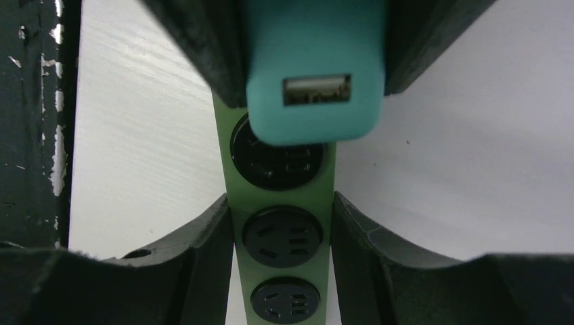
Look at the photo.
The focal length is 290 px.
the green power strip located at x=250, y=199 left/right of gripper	left
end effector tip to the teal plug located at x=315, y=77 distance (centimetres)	10.4
